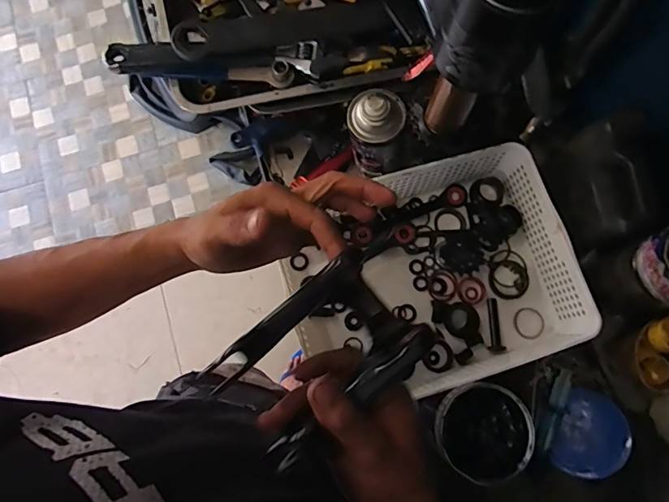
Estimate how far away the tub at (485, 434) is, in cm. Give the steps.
Opposite edges: (484, 382), (485, 486)
Actual span ≈ 11.8 cm
Span in pixels = √((485 − 484)² + (486 − 382)²) = 104 px
Focal length ≈ 460 px
Depth = focal length × actual span / span in pixels = 460 × 11.8 / 104 = 52.2 cm
